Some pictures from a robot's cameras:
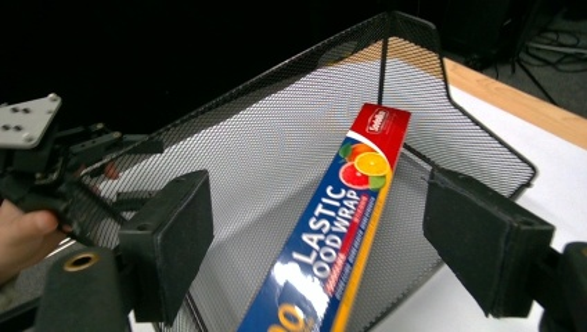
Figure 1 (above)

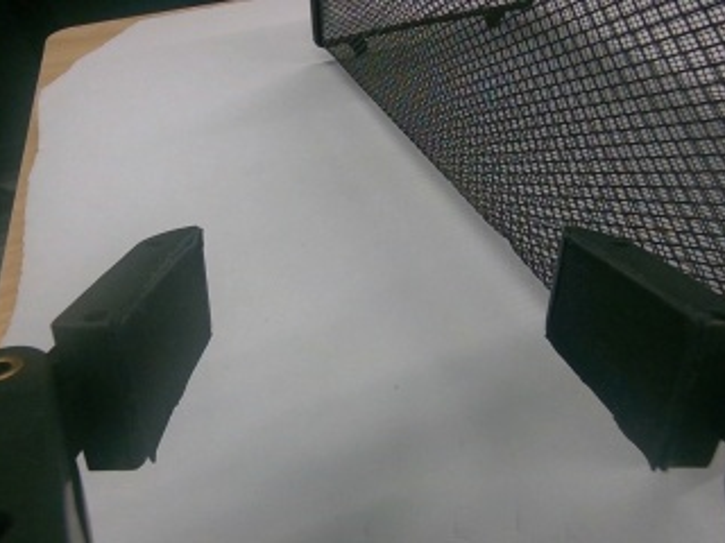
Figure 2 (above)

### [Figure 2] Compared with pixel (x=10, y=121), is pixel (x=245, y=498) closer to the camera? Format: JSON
{"value": true}

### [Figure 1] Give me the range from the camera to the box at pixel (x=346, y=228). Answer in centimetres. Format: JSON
{"value_cm": 20.8}

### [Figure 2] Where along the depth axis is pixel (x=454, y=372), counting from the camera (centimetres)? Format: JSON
{"value_cm": 16.0}

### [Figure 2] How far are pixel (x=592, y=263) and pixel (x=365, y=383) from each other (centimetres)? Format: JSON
{"value_cm": 8.5}

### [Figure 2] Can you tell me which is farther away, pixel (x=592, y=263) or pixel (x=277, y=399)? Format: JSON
{"value": "pixel (x=277, y=399)"}

